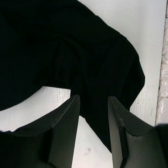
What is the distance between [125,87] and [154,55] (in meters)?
0.09

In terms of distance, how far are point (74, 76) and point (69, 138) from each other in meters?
0.22

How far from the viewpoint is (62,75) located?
0.33 m

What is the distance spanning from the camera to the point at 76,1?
1.044 feet

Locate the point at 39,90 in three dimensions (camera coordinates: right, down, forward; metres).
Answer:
(-0.090, 0.012, 0.344)

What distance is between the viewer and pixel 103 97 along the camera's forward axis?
1.069ft

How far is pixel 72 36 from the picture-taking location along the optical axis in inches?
12.86

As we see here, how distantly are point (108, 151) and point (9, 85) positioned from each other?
242 mm

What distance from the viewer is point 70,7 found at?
0.32 meters

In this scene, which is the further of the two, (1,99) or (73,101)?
(1,99)

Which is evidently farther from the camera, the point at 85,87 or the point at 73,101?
the point at 85,87

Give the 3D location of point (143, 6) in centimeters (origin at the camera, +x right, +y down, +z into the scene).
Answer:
(12.3, -16.1, 32.3)

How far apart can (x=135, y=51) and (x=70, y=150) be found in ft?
0.83

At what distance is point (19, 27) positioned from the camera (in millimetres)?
329

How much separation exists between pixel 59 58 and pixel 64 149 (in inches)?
9.61

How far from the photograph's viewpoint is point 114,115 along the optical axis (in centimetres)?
9.8

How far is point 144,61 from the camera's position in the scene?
33.1 cm

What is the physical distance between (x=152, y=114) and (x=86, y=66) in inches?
6.84

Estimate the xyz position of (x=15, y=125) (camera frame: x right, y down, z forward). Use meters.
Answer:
(-0.141, 0.087, 0.352)

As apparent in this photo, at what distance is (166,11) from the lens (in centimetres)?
32.2
